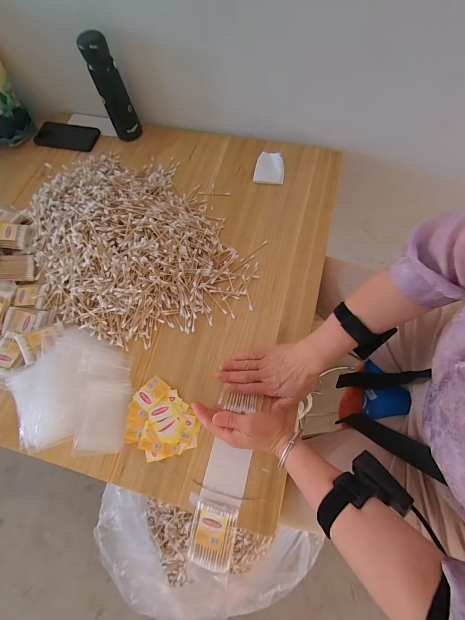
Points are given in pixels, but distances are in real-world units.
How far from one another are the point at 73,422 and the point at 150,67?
2.085 feet

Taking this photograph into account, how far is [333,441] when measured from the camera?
0.45 meters

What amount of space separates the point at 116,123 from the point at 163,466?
2.247ft

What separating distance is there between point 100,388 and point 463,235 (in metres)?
0.51

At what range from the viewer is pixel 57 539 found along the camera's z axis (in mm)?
809

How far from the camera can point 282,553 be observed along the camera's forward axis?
678 millimetres

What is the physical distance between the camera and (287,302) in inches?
19.67

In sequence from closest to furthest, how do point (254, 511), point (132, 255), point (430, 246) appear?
point (430, 246) < point (254, 511) < point (132, 255)

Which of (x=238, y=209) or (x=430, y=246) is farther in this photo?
(x=238, y=209)

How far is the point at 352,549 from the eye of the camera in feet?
0.86

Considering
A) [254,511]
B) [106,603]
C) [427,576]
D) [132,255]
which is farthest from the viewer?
[106,603]

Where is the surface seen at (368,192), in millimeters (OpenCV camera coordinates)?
(334, -290, 666)

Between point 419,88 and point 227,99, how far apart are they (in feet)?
1.04

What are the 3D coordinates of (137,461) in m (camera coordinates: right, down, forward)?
(-0.148, 0.235, 0.421)

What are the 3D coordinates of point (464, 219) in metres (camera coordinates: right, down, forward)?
(0.229, -0.089, 0.267)

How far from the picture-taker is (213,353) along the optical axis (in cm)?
47.2

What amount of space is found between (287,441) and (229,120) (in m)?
0.60

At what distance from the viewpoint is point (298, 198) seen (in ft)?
1.80

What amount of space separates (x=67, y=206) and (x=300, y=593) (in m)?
1.12

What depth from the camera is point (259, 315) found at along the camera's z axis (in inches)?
19.31

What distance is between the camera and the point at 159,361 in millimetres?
474

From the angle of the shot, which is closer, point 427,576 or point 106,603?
point 427,576

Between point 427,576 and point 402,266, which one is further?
point 402,266
